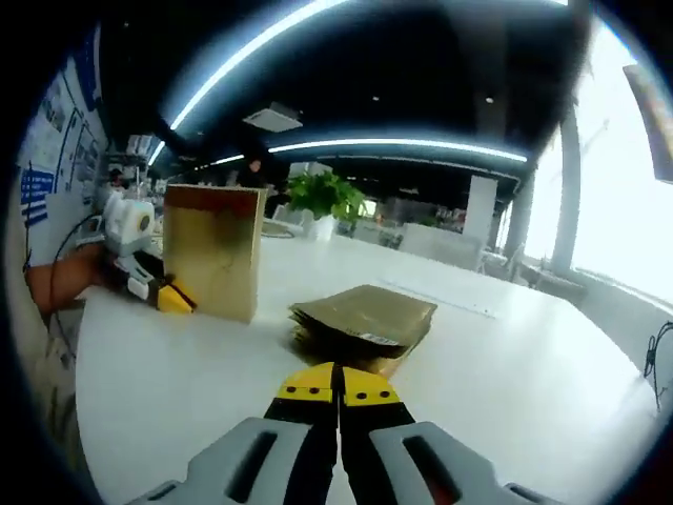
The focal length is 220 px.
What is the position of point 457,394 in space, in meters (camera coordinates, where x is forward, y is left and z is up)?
(0.168, -0.109, -0.131)

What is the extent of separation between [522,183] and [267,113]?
5307mm

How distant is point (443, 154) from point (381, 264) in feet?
14.625

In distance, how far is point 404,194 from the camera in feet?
18.144

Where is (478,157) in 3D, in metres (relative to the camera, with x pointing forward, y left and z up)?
(3.654, -2.731, 2.083)

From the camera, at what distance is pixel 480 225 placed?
429.3 cm

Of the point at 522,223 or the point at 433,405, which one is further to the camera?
the point at 522,223

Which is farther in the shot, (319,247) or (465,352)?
(319,247)

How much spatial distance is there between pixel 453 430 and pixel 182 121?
5.988 m

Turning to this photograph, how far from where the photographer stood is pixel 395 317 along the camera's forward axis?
0.249m

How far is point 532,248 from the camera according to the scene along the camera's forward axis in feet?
8.616

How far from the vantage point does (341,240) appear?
1.174 meters

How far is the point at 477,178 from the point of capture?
14.060 ft

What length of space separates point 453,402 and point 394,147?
503.7cm

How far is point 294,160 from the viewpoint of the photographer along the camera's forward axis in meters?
5.729

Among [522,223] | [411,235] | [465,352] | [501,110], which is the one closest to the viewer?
[465,352]

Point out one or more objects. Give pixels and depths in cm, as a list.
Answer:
- potted green plant (326, 200): 91.4 cm
- tabletop (525, 359): 22.4 cm

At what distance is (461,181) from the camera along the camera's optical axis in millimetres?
4877
